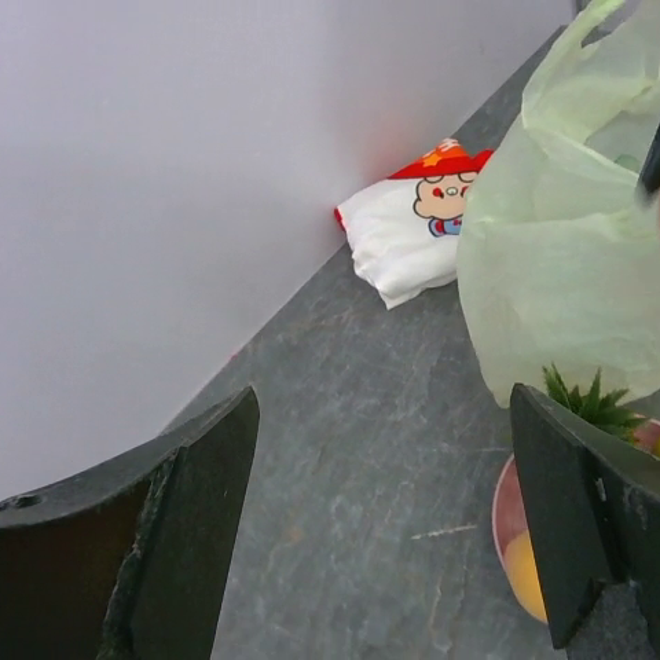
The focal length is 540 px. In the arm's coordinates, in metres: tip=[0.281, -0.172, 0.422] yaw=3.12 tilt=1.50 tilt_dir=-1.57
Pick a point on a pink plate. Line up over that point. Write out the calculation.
Pink plate: at (508, 509)
Going straight down, the gripper lands at: (570, 607)
Offset right in the picture ≈ -0.038 m
Offset up in the picture ≈ 0.081 m
Picture right, in the arm's axes = (cos(yaw), sin(yaw)) = (cos(3.12), sin(3.12)) = (-1.000, 0.022)
Picture up, in the arm's axes = (-sin(yaw), cos(yaw)) = (-0.022, -1.000)
Move = offset right × picture right + offset up × picture up = -0.038 × (-1.000, 0.022) + 0.081 × (-0.022, -1.000) = (0.036, -0.082) m
Goal = tip + move = (0.281, -0.172) + (0.036, -0.082) = (0.317, -0.254) m
Length of the move = √(0.036² + (-0.082)²) = 0.090 m
Lined up already (within 0.02 m)? 0.090 ≥ 0.02, so no
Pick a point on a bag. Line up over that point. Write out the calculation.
Bag: at (571, 285)
Going straight down, the gripper lands at: (570, 607)
Offset right in the picture ≈ 0.061 m
Offset up in the picture ≈ 0.203 m
Picture right, in the arm's axes = (cos(yaw), sin(yaw)) = (cos(3.12), sin(3.12)) = (-1.000, 0.022)
Picture up, in the arm's axes = (-sin(yaw), cos(yaw)) = (-0.022, -1.000)
Move = offset right × picture right + offset up × picture up = 0.061 × (-1.000, 0.022) + 0.203 × (-0.022, -1.000) = (-0.065, -0.202) m
Goal = tip + move = (0.281, -0.172) + (-0.065, -0.202) = (0.216, -0.374) m
Length of the move = √((-0.065)² + (-0.202)²) = 0.212 m
Lined up already (within 0.02 m)? 0.212 ≥ 0.02, so no
